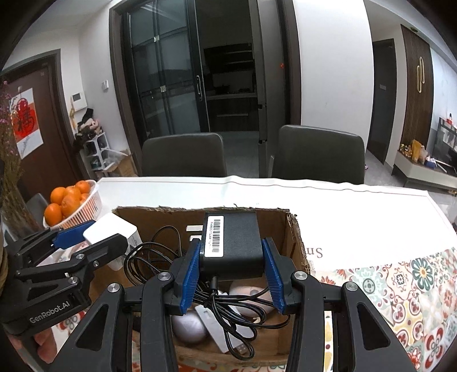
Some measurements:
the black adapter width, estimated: 3.9 centimeters.
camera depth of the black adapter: 10.7 centimeters.
